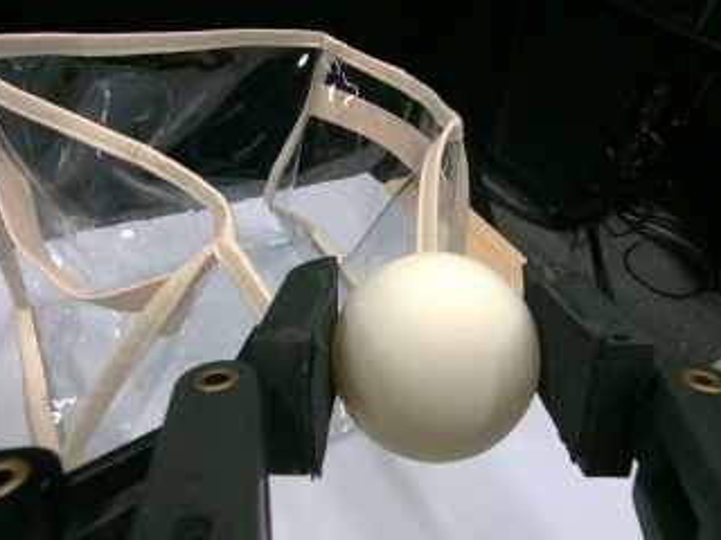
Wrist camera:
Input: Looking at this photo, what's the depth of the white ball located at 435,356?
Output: Looks like 8.4 cm.
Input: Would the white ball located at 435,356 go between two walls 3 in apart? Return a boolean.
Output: true
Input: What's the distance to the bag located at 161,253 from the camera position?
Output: 42.9 cm, roughly.
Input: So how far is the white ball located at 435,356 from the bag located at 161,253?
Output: My estimate is 40.5 cm.
